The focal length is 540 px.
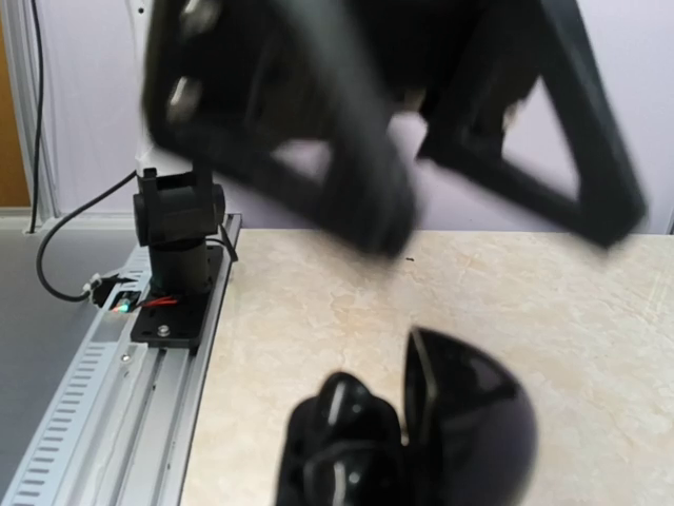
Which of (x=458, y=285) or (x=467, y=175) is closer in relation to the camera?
(x=467, y=175)

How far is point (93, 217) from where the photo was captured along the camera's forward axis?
2.471 ft

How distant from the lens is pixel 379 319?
55.8 centimetres

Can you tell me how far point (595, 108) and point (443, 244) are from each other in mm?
618

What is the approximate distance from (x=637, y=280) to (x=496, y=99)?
2.031 ft

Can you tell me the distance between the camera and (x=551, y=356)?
0.507 metres

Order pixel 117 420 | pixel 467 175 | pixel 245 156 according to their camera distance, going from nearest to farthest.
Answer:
pixel 245 156
pixel 467 175
pixel 117 420

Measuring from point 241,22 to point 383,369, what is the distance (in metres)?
0.417

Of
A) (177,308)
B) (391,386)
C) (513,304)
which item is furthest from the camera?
(513,304)

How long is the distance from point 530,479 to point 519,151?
522mm

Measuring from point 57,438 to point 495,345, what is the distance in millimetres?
410

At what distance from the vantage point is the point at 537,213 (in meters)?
0.127

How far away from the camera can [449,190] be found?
0.783 meters

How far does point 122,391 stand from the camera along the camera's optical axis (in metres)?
0.441

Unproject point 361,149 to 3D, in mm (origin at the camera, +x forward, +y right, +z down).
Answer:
(77, 4, -15)

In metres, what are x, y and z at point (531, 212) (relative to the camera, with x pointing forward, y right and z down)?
(0.129, 0.050, -0.010)

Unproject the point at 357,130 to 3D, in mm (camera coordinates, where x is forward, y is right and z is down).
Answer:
(77, 4, -18)

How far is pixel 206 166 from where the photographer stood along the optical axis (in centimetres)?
11.2

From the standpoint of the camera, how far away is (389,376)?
478 mm

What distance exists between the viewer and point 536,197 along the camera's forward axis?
0.127m

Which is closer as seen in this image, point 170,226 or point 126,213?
point 170,226

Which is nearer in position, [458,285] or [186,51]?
[186,51]

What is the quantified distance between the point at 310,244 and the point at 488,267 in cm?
23.3
